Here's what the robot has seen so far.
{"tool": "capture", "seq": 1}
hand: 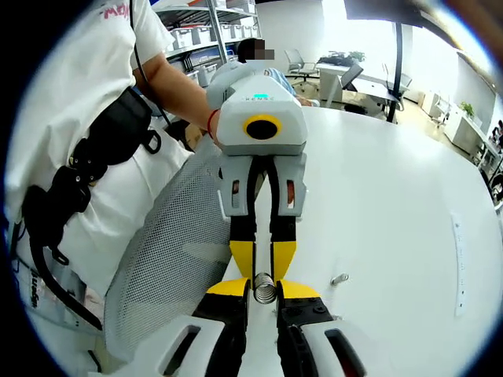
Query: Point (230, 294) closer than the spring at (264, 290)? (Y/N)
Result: Y
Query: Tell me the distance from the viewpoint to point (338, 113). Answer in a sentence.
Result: Point (338, 113) sits about 557 millimetres away.
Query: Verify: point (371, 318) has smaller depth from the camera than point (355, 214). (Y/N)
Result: Y
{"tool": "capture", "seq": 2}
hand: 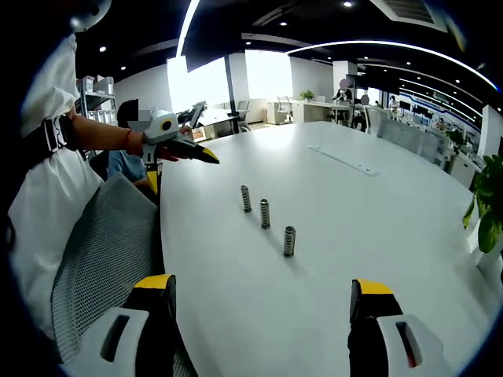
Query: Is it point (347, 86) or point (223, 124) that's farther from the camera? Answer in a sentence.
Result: The more distant is point (347, 86).
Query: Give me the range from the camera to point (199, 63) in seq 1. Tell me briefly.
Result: Estimated at 1503 millimetres.
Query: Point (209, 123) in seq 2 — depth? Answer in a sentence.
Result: The camera is 884 millimetres from point (209, 123) in seq 2.
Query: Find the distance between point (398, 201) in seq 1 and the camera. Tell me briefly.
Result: Maybe 297 millimetres.
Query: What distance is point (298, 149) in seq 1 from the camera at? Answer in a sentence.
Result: It's roughly 139 millimetres from the lens.
